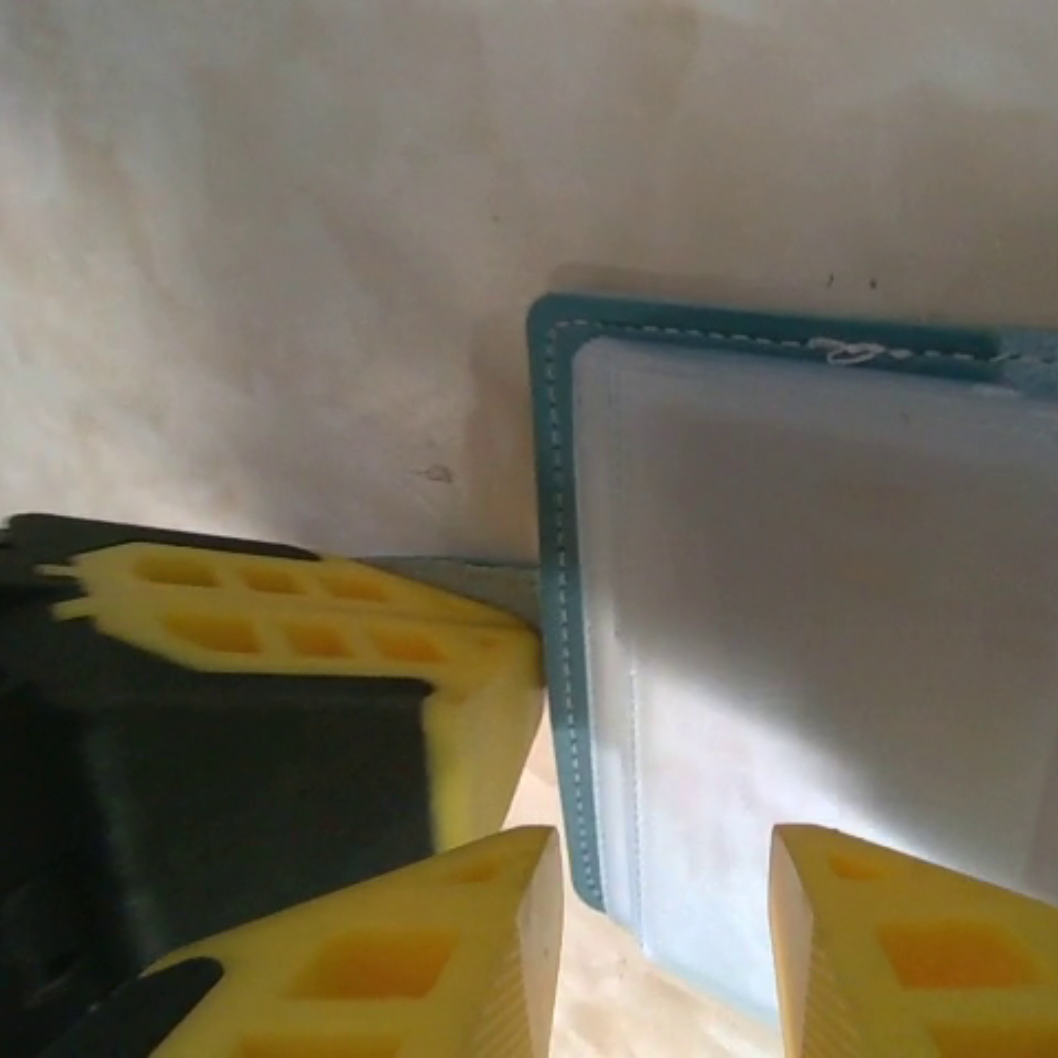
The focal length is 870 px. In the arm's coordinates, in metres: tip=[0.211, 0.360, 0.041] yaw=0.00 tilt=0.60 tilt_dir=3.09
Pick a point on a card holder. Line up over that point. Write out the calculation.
Card holder: at (889, 585)
Where the gripper would land: (762, 761)
Offset right in the image ≈ 0.013 m
Offset up in the image ≈ 0.028 m
Image right, in the arm's axes = (cos(yaw), sin(yaw)) = (cos(0.00), sin(0.00)) = (1.000, 0.000)
Image up, in the arm's axes = (-sin(yaw), cos(yaw)) = (0.000, 1.000)
Move = offset right × image right + offset up × image up = 0.013 × (1.000, 0.000) + 0.028 × (0.000, 1.000) = (0.013, 0.028) m
Goal = tip + move = (0.211, 0.360) + (0.013, 0.028) = (0.224, 0.388) m
Length of the move = √(0.013² + 0.028²) = 0.031 m
Already lined up (within 0.02 m)? 0.031 ≥ 0.02, so no
